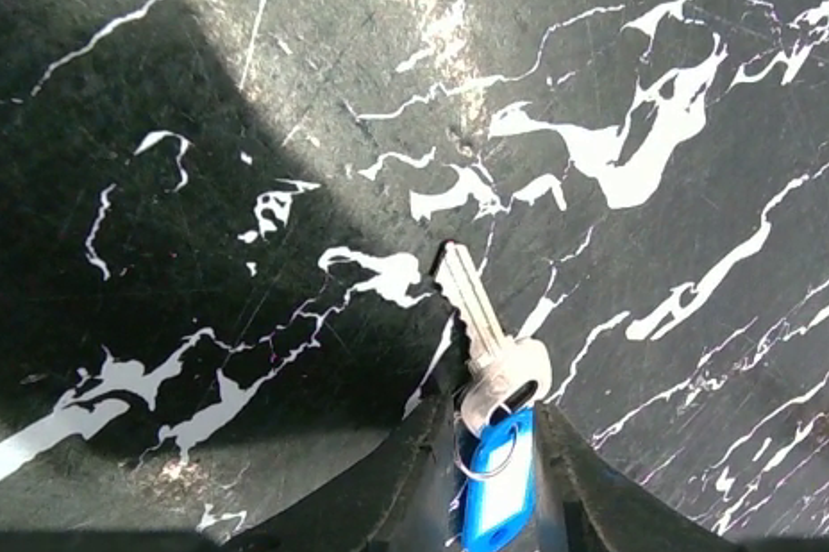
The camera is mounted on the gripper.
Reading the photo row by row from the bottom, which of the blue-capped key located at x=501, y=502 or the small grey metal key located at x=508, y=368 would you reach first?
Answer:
the blue-capped key
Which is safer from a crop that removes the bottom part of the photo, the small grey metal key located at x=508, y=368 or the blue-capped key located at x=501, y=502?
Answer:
the small grey metal key
